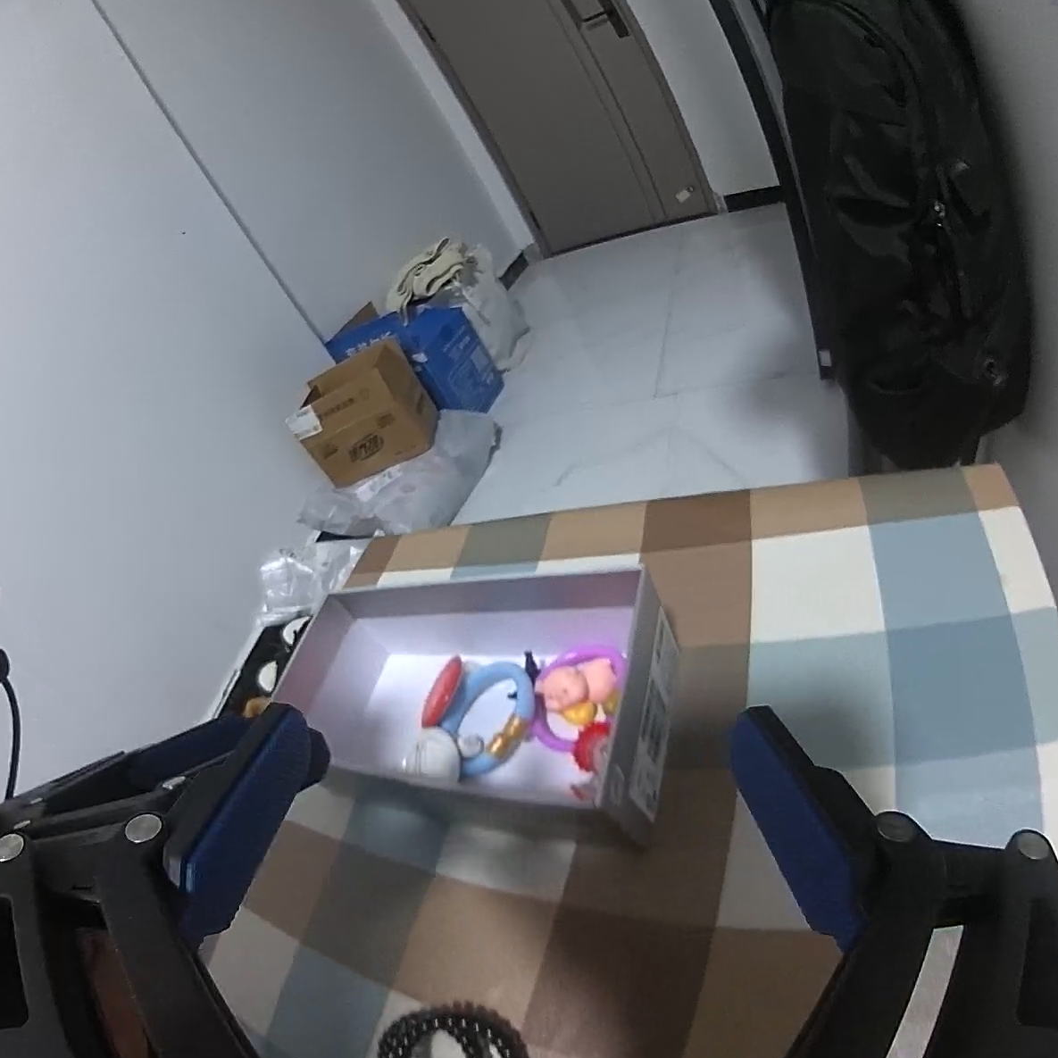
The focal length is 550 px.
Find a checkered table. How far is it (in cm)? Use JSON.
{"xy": [864, 648], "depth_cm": 19.9}
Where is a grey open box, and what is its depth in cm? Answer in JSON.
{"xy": [645, 695], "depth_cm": 19.2}
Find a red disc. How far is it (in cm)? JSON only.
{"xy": [441, 689], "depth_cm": 26.4}
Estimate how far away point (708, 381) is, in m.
1.113
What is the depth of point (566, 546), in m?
0.329
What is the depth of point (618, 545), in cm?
31.1
